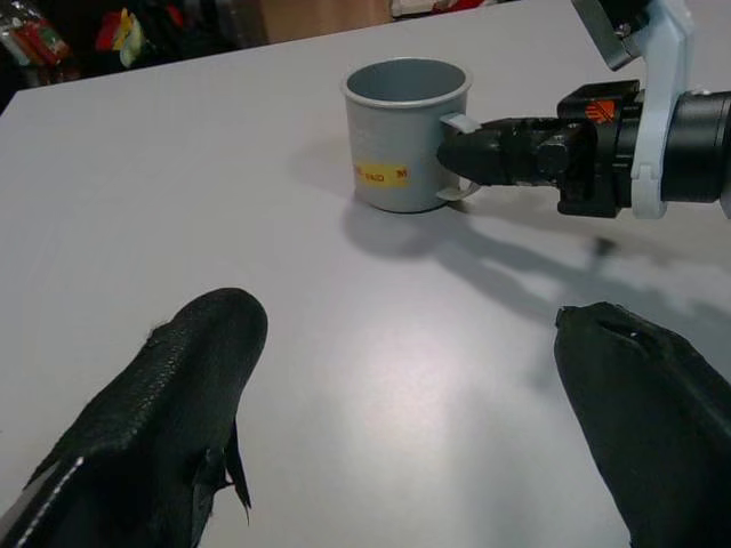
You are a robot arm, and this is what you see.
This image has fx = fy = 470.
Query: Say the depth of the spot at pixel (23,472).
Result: 205 millimeters.
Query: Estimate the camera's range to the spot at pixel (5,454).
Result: 213 millimeters.
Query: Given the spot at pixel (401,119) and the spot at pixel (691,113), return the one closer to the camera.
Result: The spot at pixel (691,113).
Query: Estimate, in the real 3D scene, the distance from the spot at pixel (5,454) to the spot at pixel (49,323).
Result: 82 millimeters.
